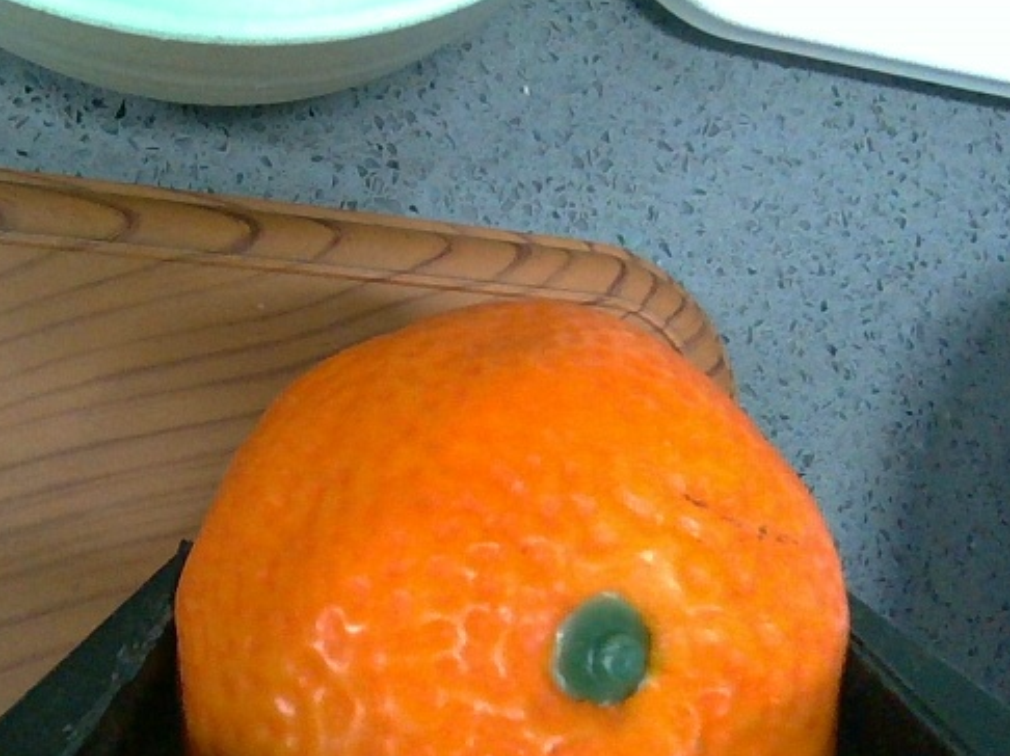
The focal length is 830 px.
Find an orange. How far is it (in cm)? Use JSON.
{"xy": [493, 468], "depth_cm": 6.8}
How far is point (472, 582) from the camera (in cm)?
6.5
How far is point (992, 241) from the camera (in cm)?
18.8
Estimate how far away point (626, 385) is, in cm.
7.4
